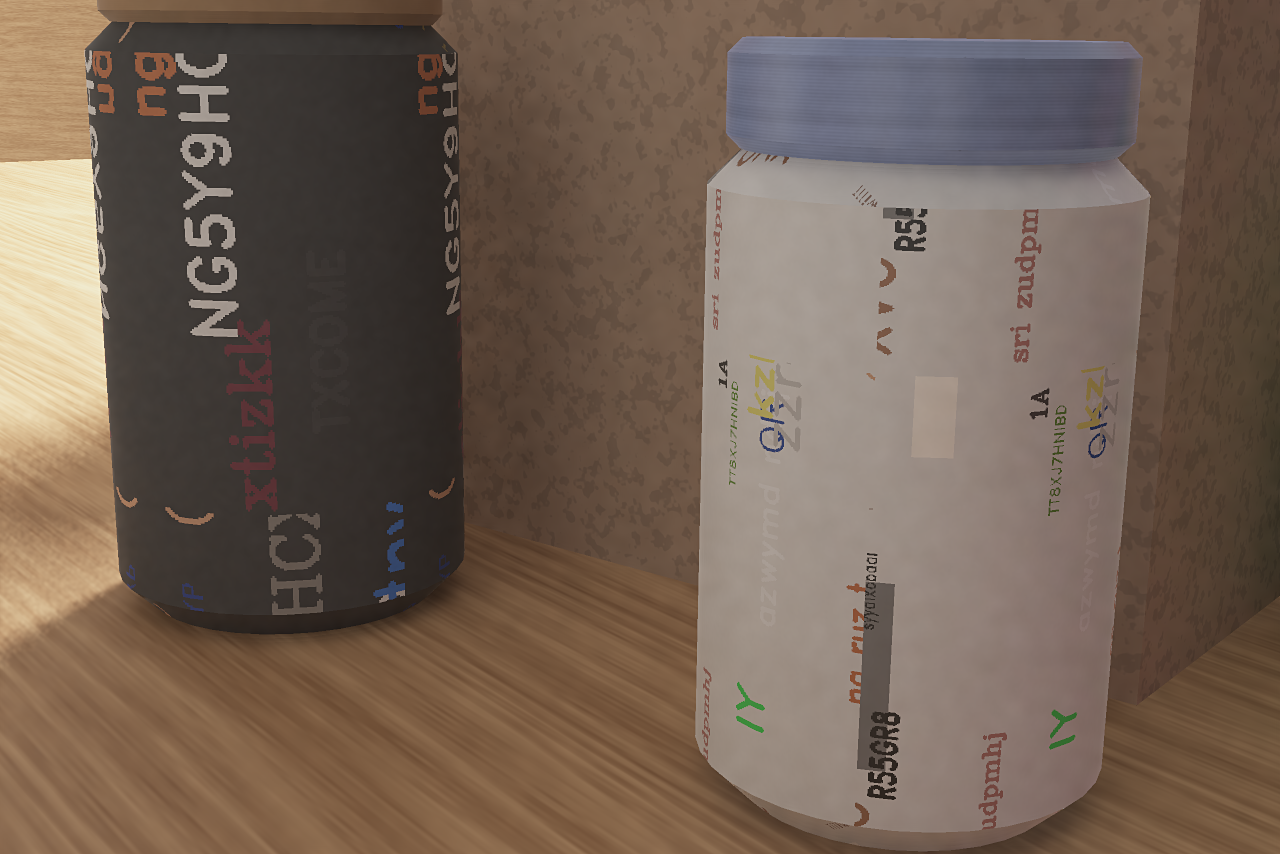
Between the spot at pixel (246, 621) and the jar located at (916, 430), which is nearer the lens? Use a full sentence.
When the jar located at (916, 430) and the spot at pixel (246, 621) are compared by distance to the camera, the closer is the jar located at (916, 430).
Range to the spot at pixel (473, 459), in inches? Use a full sentence.
The distance between the lens and the spot at pixel (473, 459) is 14.5 inches.
I'd like to know which is nearer the camera: the spot at pixel (727, 237) or the spot at pixel (173, 164). Use a full sentence.
When the spot at pixel (727, 237) and the spot at pixel (173, 164) are compared by distance to the camera, the closer is the spot at pixel (727, 237).
Roughly how far is the jar located at (916, 430) from the spot at pixel (165, 41) in the actual scene, in inches? Use a full sentence.
The straight-line distance between the jar located at (916, 430) and the spot at pixel (165, 41) is 5.9 inches.
Which of the spot at pixel (776, 251) and the spot at pixel (165, 41) is at the front, depth-wise? Use a full sentence.
Depth-wise, of the spot at pixel (776, 251) and the spot at pixel (165, 41), the nearer is the spot at pixel (776, 251).
Tell me the distance between the camera and the spot at pixel (845, 448). Report lengths in inches. Use a full sentence.
Relative to the camera, the spot at pixel (845, 448) sits at a depth of 8.3 inches.
